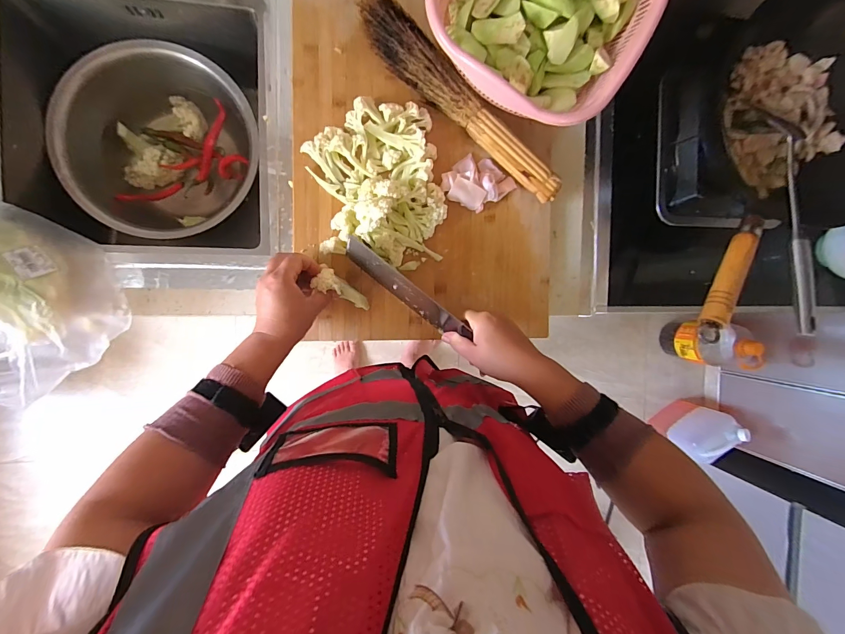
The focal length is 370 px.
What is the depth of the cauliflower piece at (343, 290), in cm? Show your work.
Endpoints: (311, 281), (369, 307)
Real size ≈ 8.8 cm
Size in pixels = sqrt((369 - 311)^2 + (307 - 281)^2) = 64 px
Distance = focal length * real size / size in pixels = 370 * 8.8 / 64 = 50.9 cm
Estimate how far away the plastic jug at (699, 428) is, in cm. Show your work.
Endpoints: (647, 422), (750, 438)
Real size ≈ 38.7 cm
Size in pixels = sqrt((750 - 647)^2 + (438 - 422)^2) = 104 px
Distance = focal length * real size / size in pixels = 370 * 38.7 / 104 = 137.7 cm
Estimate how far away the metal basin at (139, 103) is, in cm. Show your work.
Endpoints: (44, 139), (258, 139)
Real size ≈ 35.6 cm
Size in pixels = 258 - 44 = 214 px
Distance = focal length * real size / size in pixels = 370 * 35.6 / 214 = 61.6 cm
